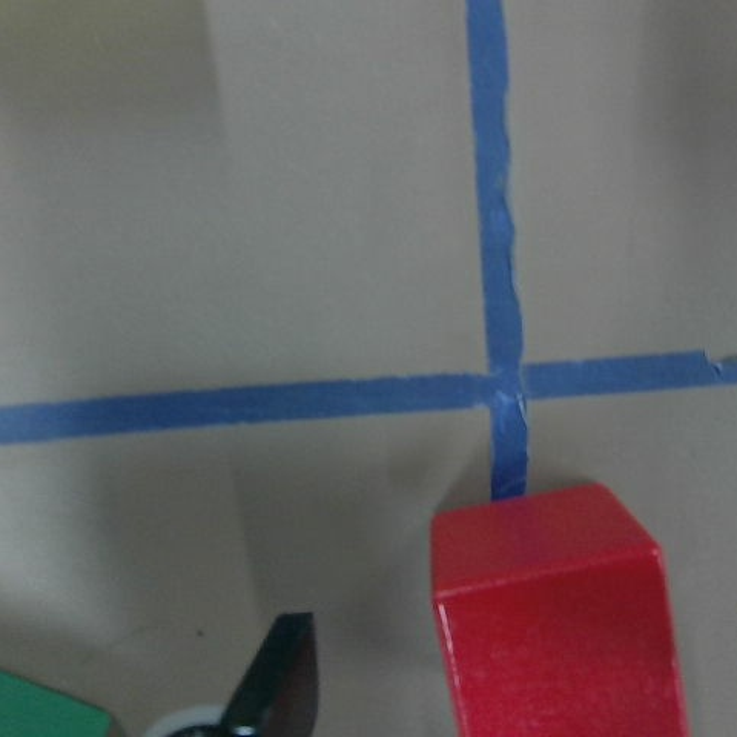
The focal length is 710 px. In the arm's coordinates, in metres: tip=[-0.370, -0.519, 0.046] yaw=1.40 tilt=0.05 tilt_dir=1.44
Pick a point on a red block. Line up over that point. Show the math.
Red block: pixel (551, 605)
Spot straight below the gripper: (524, 625)
Error right in the picture ≈ 0.006 m
Error up in the picture ≈ 0.005 m
Picture right, in the arm's axes = (cos(yaw), sin(yaw)) = (cos(1.40), sin(1.40)) = (0.170, 0.985)
Picture up, in the arm's axes = (-sin(yaw), cos(yaw)) = (-0.985, 0.170)
Move = error right × picture right + error up × picture up = 0.006 × (0.170, 0.985) + 0.005 × (-0.985, 0.170) = (-0.004, 0.007) m
Target = tip + move = (-0.370, -0.519) + (-0.004, 0.007) = (-0.374, -0.512) m
Distance to move = √((-0.004)² + 0.007²) = 0.008 m
Lined up before moving (within 0.02 m)? 0.008 < 0.02, so yes
